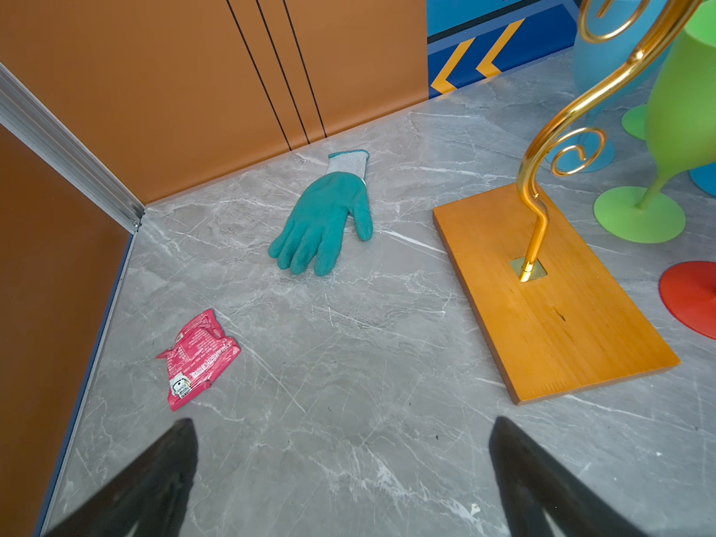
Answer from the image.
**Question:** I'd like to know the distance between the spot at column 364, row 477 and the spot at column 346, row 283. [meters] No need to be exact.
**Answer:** 0.18 m

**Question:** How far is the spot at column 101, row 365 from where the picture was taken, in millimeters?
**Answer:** 379 mm

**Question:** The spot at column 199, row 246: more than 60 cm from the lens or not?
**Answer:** no

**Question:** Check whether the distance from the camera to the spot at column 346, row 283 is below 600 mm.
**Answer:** yes

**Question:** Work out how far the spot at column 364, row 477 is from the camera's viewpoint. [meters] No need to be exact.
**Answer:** 0.26 m

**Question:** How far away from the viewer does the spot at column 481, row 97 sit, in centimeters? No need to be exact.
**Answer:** 50 cm

